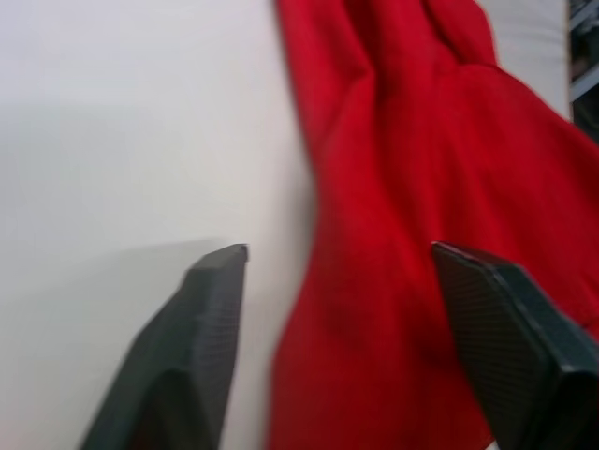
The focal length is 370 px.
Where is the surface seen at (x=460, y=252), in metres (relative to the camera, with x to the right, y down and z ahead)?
(0.036, 0.006, 0.082)

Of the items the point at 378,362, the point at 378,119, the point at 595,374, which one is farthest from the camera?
the point at 378,119

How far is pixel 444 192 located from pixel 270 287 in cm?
6.6

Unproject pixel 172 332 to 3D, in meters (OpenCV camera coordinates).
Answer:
(-0.021, 0.018, 0.061)

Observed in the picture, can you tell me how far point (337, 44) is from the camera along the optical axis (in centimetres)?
13.9

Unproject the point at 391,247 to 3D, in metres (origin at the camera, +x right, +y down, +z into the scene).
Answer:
(0.025, 0.006, 0.099)

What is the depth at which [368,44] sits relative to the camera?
14.1cm

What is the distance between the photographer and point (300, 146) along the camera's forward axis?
0.132 metres

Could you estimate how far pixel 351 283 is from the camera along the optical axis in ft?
0.297

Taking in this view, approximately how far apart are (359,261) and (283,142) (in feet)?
0.208

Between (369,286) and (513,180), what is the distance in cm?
8.1

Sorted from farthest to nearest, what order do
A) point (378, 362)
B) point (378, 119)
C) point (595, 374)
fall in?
point (378, 119) → point (378, 362) → point (595, 374)

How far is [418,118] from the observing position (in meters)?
0.126

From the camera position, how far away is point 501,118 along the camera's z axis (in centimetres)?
14.7

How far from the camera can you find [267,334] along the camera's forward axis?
0.092 meters

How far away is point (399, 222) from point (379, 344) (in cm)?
3.8

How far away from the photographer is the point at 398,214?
11.0 centimetres

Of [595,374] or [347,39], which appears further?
[347,39]

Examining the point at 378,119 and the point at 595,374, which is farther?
the point at 378,119

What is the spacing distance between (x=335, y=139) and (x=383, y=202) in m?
0.025

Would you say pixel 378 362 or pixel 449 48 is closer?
pixel 378 362

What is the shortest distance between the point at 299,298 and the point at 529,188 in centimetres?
9.8

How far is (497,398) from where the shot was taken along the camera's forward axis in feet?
0.220
